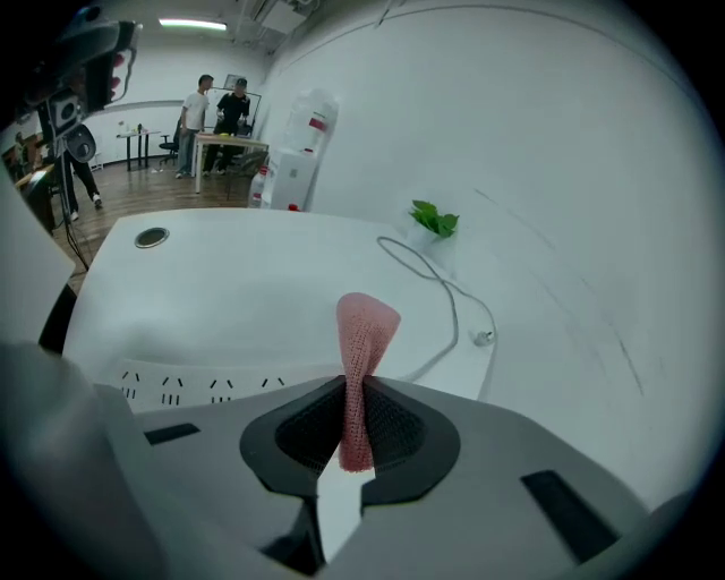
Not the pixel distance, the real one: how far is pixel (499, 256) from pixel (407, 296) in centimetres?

Around 41 centimeters

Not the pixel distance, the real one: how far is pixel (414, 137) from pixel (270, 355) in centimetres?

Around 93 centimeters

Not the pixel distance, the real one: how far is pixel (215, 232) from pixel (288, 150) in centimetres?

Around 113 centimeters

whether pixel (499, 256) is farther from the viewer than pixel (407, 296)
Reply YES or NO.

YES

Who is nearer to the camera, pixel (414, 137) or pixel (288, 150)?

Pixel (414, 137)

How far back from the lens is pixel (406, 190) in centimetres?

Around 69 centimeters

